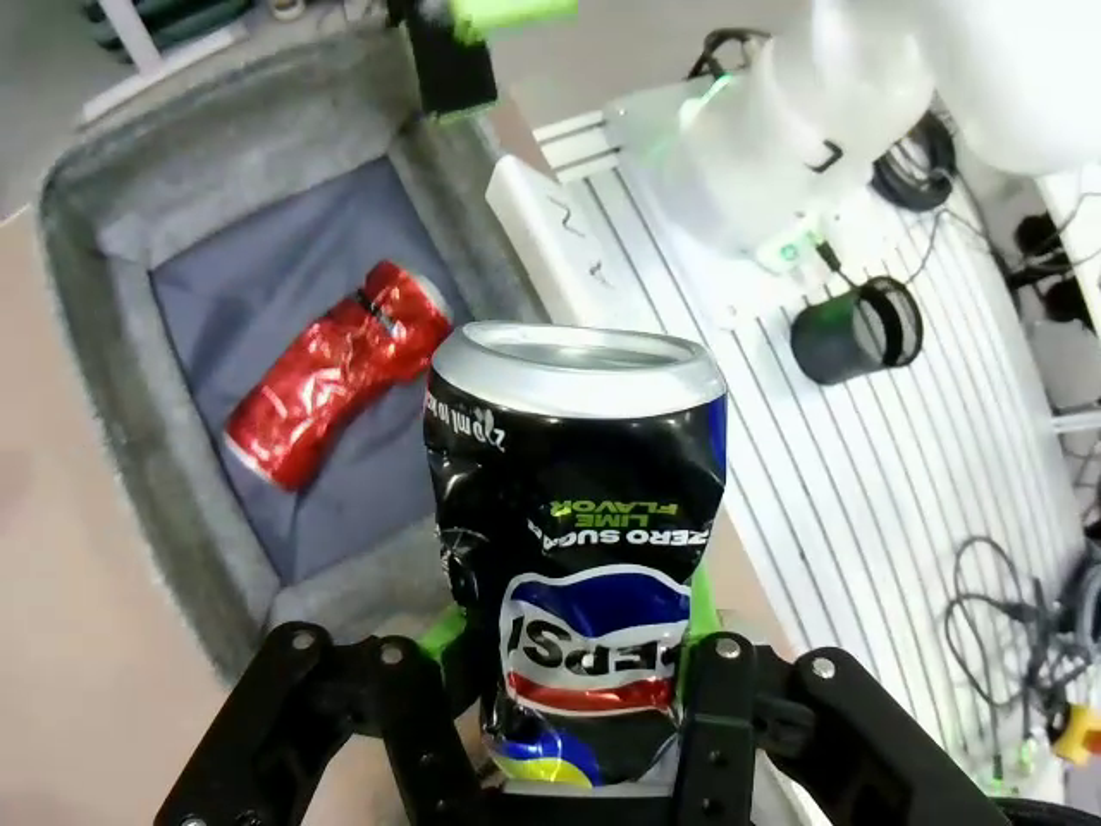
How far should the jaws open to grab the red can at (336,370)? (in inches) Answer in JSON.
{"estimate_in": 2.0}
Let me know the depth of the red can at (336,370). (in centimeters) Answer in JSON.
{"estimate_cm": 29.0}
